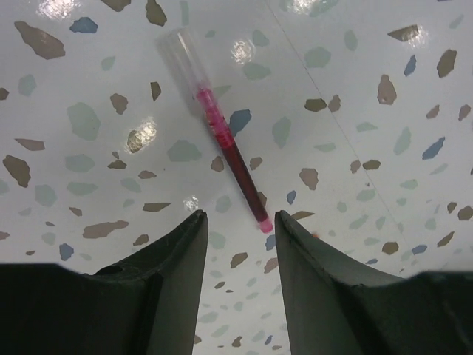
Does the extended centerline of the gripper come within 50 millimetres of the marker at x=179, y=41? Yes or no? no
Tell me the distance from the viewpoint to the marker. [mm] about 145 millimetres
